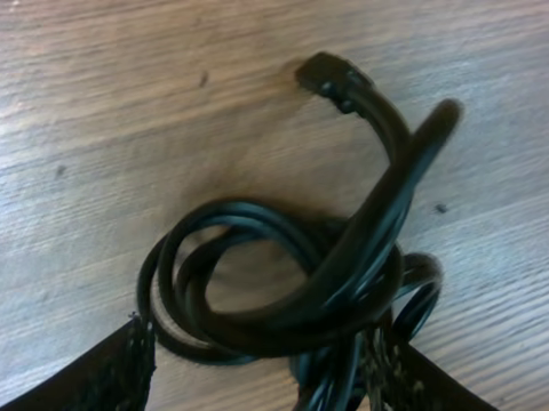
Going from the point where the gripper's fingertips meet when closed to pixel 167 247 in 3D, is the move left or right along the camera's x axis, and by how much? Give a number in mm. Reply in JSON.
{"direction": "left", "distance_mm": 38}

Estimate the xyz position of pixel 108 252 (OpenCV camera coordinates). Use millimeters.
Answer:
(-66, 19, 145)

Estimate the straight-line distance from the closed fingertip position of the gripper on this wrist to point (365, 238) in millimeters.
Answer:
38

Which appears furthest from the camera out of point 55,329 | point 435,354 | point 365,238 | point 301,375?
point 435,354

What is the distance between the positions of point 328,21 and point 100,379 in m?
0.146

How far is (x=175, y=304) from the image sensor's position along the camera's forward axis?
0.138m

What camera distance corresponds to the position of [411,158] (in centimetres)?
10.5

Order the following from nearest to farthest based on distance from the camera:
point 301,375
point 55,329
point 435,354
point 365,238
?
point 365,238
point 301,375
point 55,329
point 435,354

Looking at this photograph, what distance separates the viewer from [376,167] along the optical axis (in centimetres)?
16.9

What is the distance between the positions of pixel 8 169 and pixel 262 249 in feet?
0.333

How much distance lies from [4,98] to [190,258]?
0.087 meters

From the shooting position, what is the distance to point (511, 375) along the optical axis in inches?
8.73

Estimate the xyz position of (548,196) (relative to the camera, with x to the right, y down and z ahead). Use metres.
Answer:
(0.146, -0.005, 0.200)

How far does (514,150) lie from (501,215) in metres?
0.034

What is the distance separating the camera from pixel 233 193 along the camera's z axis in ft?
0.505

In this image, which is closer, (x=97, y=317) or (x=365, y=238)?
(x=365, y=238)

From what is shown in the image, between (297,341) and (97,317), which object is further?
(97,317)

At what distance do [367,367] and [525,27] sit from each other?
0.176 metres

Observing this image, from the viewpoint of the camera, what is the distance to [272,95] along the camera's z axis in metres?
0.150

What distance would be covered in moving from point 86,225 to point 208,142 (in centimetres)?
5.7

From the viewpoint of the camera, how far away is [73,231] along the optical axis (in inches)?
5.51

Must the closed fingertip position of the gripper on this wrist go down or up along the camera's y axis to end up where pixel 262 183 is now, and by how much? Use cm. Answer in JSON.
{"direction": "up", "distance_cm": 4.3}

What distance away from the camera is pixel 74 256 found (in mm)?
142

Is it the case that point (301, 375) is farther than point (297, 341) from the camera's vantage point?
Yes

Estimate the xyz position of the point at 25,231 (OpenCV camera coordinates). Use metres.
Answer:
(-0.093, 0.010, 0.135)

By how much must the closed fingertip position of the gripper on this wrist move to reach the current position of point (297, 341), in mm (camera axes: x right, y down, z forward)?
(10, 3, 4)

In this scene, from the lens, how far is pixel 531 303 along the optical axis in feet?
0.701
